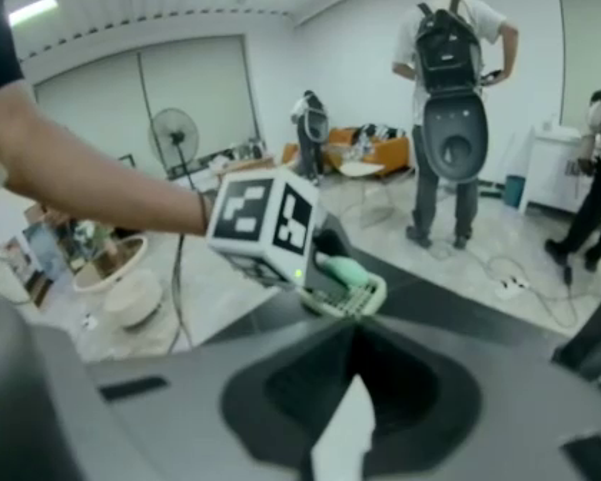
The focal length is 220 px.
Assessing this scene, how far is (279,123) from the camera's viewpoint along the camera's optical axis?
154.80 inches

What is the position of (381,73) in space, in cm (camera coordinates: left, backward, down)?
(-101.3, -231.7, -233.2)

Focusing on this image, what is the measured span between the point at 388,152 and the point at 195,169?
3.318 metres

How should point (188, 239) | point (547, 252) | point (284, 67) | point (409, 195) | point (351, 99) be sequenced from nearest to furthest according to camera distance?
point (547, 252) → point (409, 195) → point (188, 239) → point (351, 99) → point (284, 67)

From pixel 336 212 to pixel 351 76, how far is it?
237.8 centimetres

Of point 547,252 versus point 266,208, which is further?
point 547,252

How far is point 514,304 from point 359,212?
1572 millimetres

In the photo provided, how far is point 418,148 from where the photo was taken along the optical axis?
43.14 inches

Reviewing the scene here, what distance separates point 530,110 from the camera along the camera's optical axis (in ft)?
3.527

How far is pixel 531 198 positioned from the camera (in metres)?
1.196

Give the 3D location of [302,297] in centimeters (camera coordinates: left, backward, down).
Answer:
(-0.2, -34.6, 9.0)

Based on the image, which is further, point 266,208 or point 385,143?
point 385,143

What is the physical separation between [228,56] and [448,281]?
15.071ft

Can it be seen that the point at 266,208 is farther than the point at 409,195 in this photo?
No

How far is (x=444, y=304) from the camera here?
0.256m

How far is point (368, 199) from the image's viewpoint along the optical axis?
2.307 metres

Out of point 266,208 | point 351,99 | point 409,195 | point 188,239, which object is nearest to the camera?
point 266,208

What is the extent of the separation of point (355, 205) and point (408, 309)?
210.2 centimetres

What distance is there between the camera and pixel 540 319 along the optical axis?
67.1 cm

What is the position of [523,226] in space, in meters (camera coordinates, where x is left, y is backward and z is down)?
(-1.852, -1.207, -0.056)

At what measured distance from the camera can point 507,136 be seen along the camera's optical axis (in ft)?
4.600

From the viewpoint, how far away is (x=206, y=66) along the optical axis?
9.884 ft

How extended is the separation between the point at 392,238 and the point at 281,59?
13.114 ft
